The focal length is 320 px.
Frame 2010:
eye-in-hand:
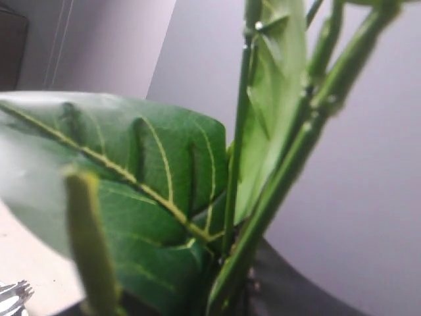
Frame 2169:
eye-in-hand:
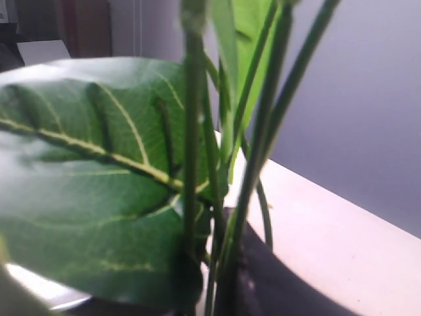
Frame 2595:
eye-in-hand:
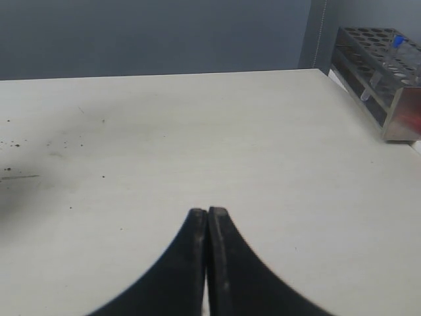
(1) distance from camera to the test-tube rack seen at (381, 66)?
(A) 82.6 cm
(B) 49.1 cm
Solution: (B) 49.1 cm
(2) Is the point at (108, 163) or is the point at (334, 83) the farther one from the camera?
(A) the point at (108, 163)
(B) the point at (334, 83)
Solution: (B) the point at (334, 83)
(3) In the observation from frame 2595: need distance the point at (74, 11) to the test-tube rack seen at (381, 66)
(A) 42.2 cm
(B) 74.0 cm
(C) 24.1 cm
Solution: (B) 74.0 cm
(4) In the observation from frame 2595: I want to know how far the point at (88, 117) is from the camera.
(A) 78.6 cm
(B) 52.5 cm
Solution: (B) 52.5 cm
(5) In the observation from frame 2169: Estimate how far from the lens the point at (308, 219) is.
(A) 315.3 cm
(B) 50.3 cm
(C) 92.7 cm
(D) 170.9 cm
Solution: (B) 50.3 cm
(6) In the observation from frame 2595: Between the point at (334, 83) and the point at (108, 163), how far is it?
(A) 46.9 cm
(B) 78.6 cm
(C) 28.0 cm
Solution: (A) 46.9 cm
